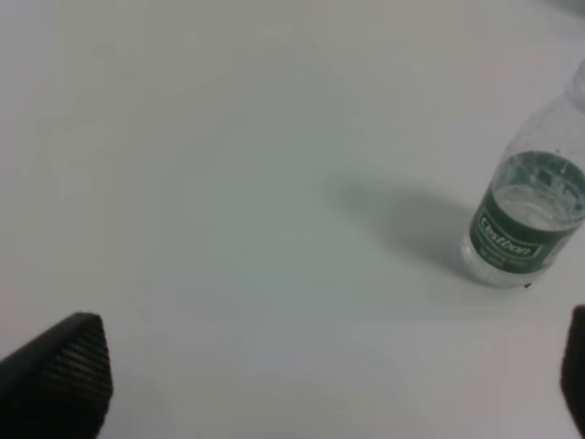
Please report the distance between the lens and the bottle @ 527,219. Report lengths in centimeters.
The bottle @ 527,219 sits about 31.7 centimeters away.
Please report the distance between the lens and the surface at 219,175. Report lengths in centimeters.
The surface at 219,175 sits about 46.7 centimeters away.
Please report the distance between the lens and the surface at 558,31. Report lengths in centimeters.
The surface at 558,31 sits about 57.9 centimeters away.
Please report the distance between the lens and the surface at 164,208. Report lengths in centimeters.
The surface at 164,208 sits about 44.6 centimeters away.
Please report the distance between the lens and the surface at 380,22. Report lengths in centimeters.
The surface at 380,22 sits about 59.5 centimeters away.
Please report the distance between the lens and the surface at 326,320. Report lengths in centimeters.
The surface at 326,320 sits about 38.1 centimeters away.
